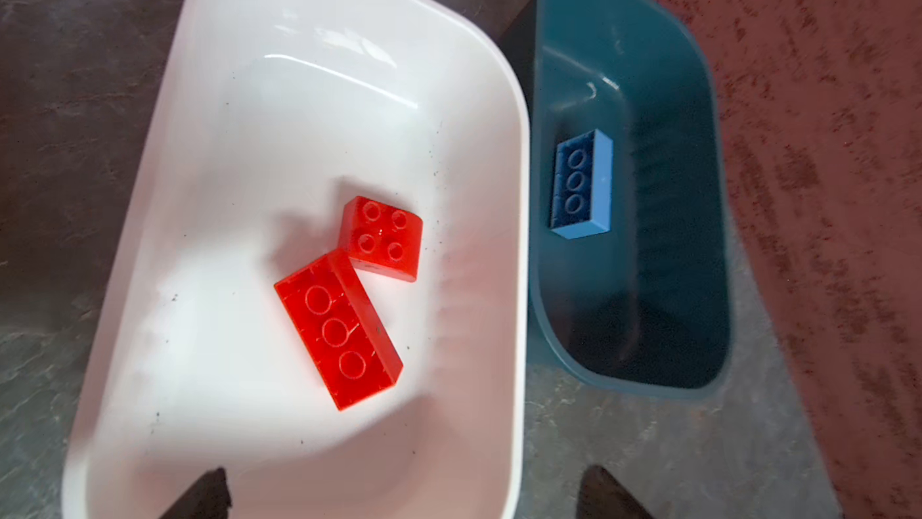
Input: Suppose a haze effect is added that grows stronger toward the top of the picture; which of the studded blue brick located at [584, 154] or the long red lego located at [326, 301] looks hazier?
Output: the studded blue brick
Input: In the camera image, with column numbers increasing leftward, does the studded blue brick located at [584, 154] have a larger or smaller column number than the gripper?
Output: smaller
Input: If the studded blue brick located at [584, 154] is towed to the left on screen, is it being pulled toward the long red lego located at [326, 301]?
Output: yes
